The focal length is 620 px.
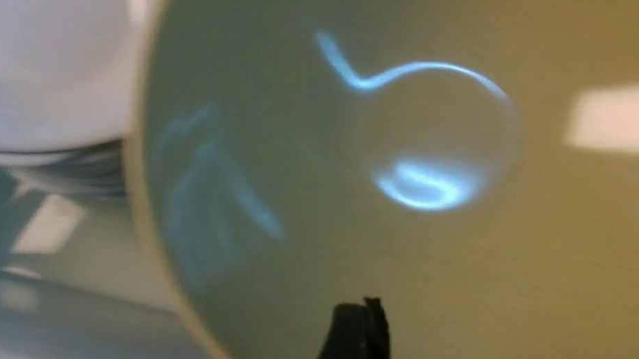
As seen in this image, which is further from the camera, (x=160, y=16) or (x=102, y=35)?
(x=102, y=35)

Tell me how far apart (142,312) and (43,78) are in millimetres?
154

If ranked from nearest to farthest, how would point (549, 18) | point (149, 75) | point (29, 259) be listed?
point (149, 75)
point (549, 18)
point (29, 259)

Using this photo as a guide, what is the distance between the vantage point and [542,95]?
254mm

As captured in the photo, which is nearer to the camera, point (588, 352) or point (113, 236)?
point (588, 352)

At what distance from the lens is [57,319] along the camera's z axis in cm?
33.7

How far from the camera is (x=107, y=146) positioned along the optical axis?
0.245 meters

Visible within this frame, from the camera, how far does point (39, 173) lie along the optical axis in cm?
26.3

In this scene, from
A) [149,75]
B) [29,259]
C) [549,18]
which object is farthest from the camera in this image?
[29,259]

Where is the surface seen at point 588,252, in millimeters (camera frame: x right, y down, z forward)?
(100, 27, 232)

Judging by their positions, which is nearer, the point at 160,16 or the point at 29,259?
the point at 160,16

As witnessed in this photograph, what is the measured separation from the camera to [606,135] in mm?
244

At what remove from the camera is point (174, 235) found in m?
0.175

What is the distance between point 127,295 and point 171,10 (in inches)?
8.84

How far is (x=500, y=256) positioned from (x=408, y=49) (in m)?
0.089

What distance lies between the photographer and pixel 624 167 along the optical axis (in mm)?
239

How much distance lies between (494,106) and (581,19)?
0.148 feet

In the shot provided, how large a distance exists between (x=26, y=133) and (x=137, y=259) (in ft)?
0.461

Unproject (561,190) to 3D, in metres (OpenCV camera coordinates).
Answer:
(0.094, 0.004, 0.245)

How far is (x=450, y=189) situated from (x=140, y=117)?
0.431 feet

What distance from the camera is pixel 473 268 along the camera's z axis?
236mm

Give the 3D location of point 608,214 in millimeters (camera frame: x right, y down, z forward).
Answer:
(108, 13, 236)

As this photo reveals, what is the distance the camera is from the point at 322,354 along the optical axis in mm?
93
